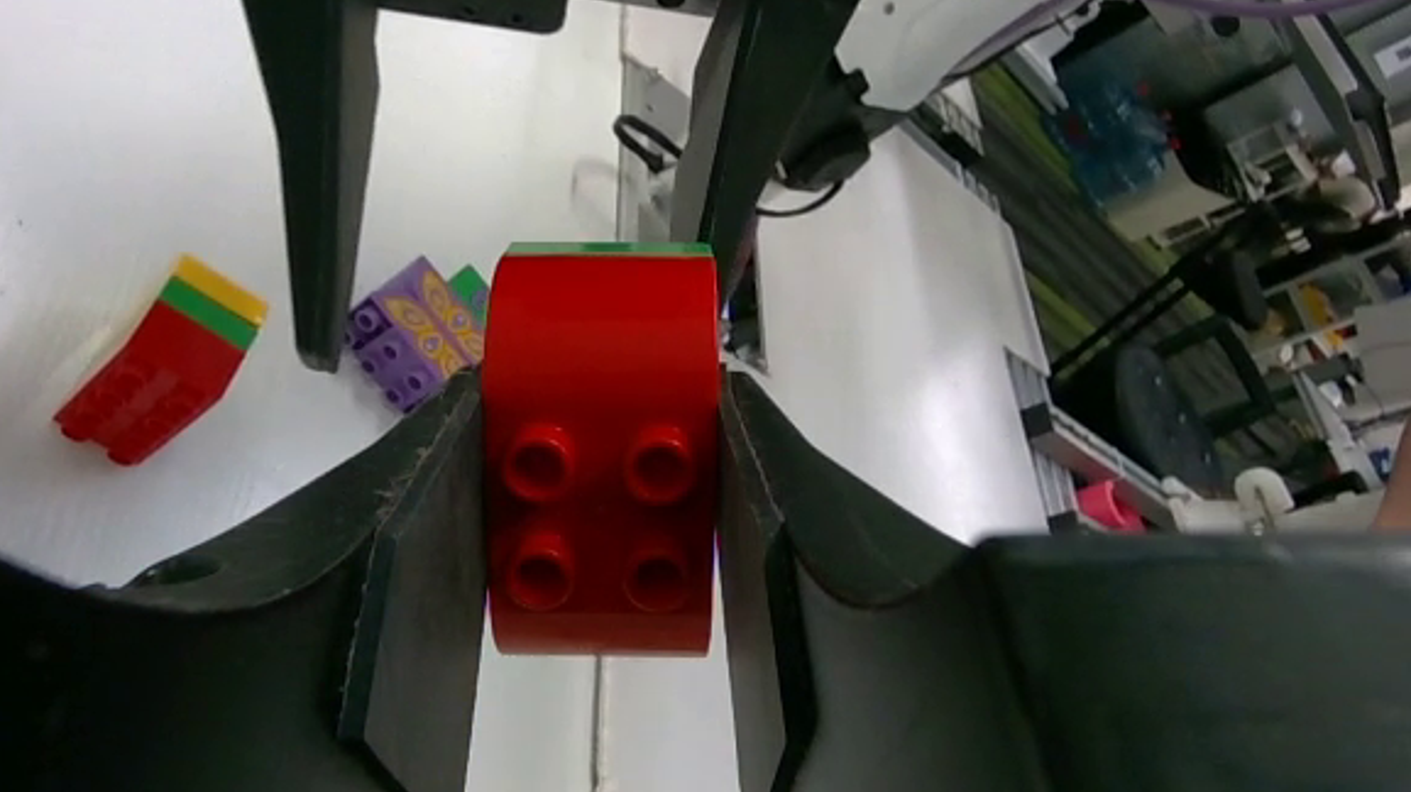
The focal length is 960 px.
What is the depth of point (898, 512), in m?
0.09
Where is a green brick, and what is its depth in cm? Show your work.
Location: (184, 297)
Opposite edges: (165, 286), (252, 340)
Apparent span = √((252 − 165)² + (340 − 286)²) = 102 px
Real span ≈ 3.0 cm
Depth = focal length × real span ÷ apparent span = 960 × 3.0 ÷ 102 = 28.2 cm
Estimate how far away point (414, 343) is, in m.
0.39
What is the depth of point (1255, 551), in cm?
3.4
